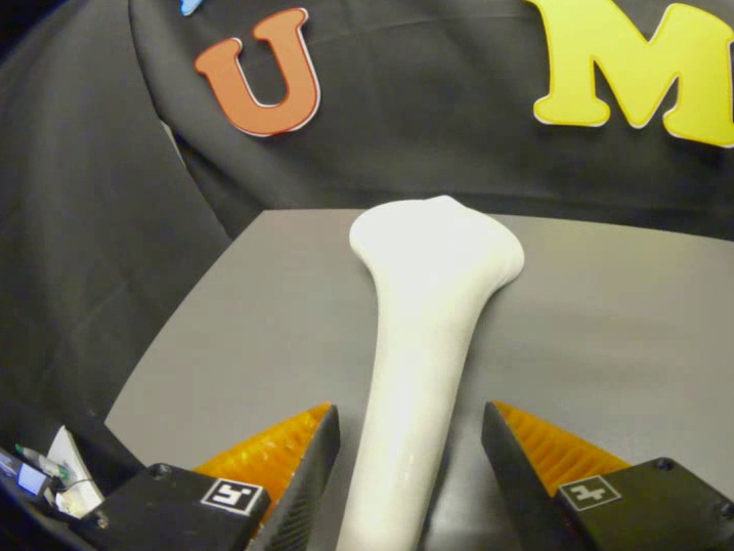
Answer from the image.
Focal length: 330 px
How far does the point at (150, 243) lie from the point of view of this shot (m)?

0.715 metres

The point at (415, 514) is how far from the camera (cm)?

10.0 centimetres

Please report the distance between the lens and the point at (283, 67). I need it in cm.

44.6 centimetres

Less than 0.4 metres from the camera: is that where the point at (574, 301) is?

yes

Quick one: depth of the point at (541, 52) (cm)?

31.2 centimetres

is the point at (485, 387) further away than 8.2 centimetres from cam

yes

